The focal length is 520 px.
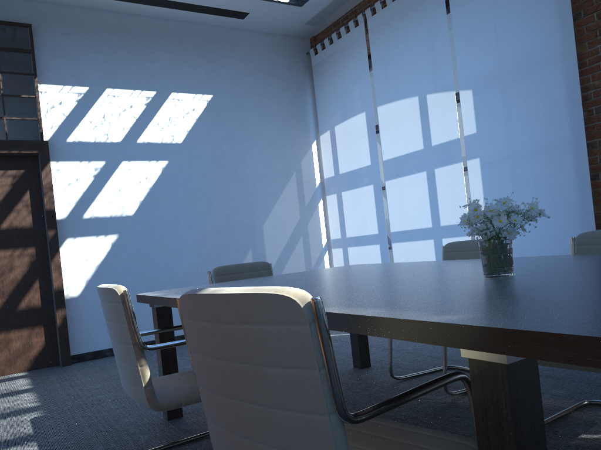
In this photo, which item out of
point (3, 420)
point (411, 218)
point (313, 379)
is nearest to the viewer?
point (313, 379)

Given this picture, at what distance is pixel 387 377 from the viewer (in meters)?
3.74

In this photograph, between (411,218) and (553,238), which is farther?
(411,218)

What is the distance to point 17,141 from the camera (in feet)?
17.9

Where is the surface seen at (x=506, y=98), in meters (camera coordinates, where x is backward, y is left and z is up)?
(-4.78, -1.89, 1.36)

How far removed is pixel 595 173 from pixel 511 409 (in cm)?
385

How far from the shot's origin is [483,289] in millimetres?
1605

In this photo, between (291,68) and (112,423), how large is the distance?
5.54 meters

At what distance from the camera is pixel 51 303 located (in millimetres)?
5660

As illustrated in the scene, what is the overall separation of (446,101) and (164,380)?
4152mm

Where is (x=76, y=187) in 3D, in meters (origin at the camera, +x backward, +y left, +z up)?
(-5.80, 2.50, 0.65)

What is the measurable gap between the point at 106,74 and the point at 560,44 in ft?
15.6

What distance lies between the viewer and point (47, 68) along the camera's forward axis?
5.72 meters

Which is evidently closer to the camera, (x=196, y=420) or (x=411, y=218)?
(x=196, y=420)

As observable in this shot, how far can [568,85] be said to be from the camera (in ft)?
14.0

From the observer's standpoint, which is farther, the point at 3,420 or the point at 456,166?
the point at 456,166

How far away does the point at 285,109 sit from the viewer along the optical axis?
726cm

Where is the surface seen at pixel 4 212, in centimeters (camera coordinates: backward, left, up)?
(-548, 311, 35)

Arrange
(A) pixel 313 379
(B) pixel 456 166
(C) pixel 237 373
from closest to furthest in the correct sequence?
(A) pixel 313 379
(C) pixel 237 373
(B) pixel 456 166

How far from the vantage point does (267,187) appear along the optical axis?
7048mm

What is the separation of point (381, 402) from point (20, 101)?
5.72 metres

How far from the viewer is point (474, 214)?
1.88 meters

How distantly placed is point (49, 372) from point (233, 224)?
2.72 metres
